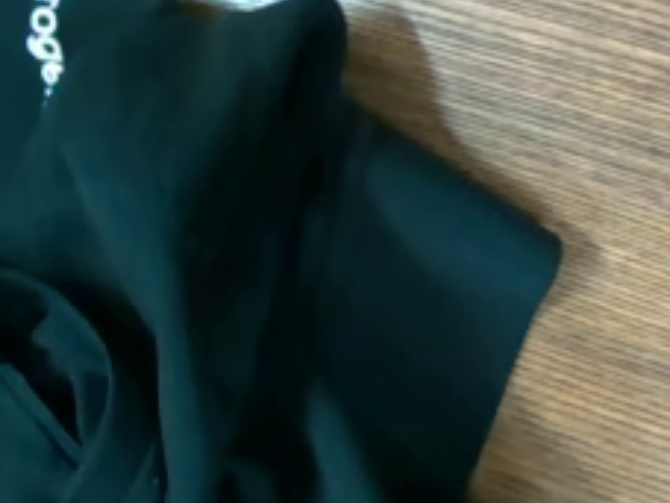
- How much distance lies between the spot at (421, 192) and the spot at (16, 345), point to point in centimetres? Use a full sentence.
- A string stretched from the spot at (421, 192) to the spot at (16, 345) would measure 14.5 cm.
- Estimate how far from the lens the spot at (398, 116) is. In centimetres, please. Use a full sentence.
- The estimated depth of the spot at (398, 116) from the camera is 28.0 cm.
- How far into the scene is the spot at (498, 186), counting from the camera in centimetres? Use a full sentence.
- The estimated depth of the spot at (498, 186) from the camera is 27.3 cm.
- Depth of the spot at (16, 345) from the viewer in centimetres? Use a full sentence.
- The depth at the spot at (16, 345) is 32.1 cm.
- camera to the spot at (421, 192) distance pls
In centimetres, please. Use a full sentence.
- The spot at (421, 192) sits 26.7 cm from the camera.
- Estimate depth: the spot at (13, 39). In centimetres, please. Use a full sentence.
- Relative to the camera, the spot at (13, 39) sits at a depth of 30.7 cm.
